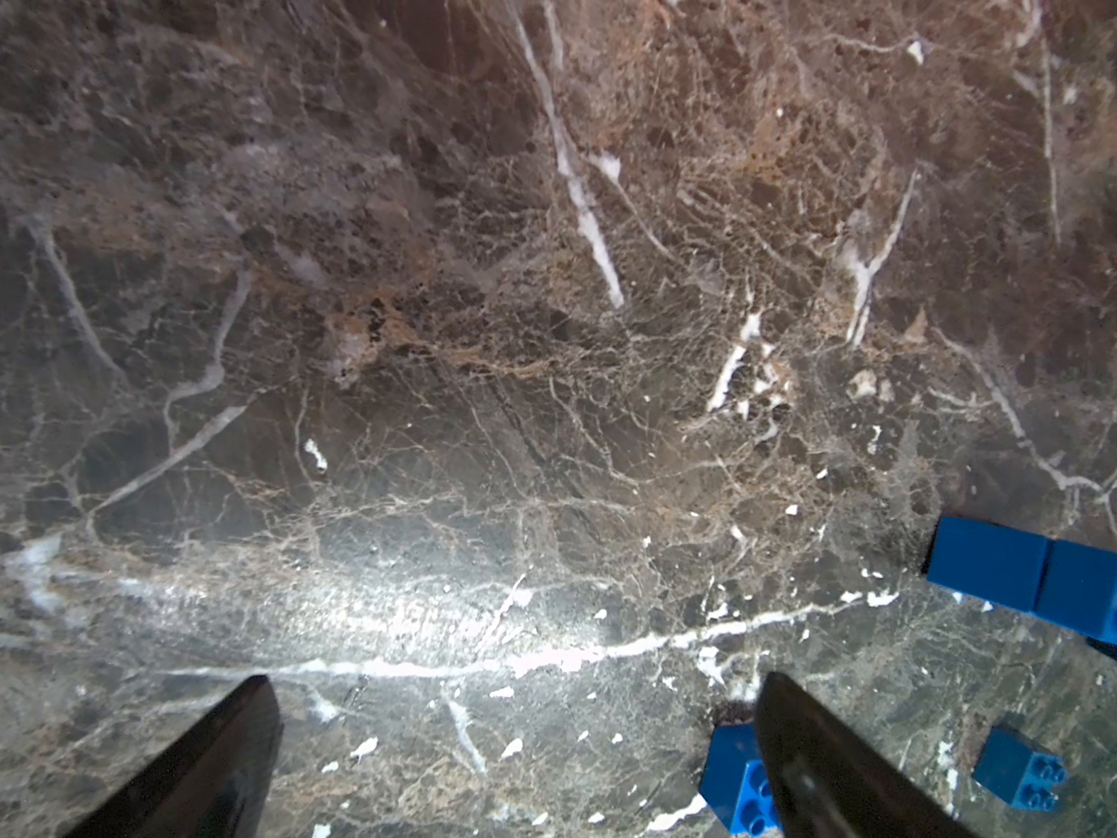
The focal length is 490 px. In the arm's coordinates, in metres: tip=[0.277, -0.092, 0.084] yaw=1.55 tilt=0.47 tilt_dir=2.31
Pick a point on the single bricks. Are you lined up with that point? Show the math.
Single bricks: at (732, 783)
Spot straight below the gripper: (438, 553)
Error right in the image ≈ 0.116 m
Error up in the image ≈ -0.105 m
Image right, in the arm's axes = (cos(yaw), sin(yaw)) = (cos(1.55), sin(1.55)) = (0.021, 1.000)
Image up, in the arm's axes = (-sin(yaw), cos(yaw)) = (-1.000, 0.021)
Move = error right · image right + error up · image up = 0.116 · (0.021, 1.000) + (-0.105) · (-1.000, 0.021) = (0.107, 0.114) m
New position = tip + move = (0.277, -0.092) + (0.107, 0.114) = (0.384, 0.022) m
Length of the move = √(0.107² + 0.114²) = 0.156 m
Lined up (within 0.02 m)? 0.156 ≥ 0.02, so no
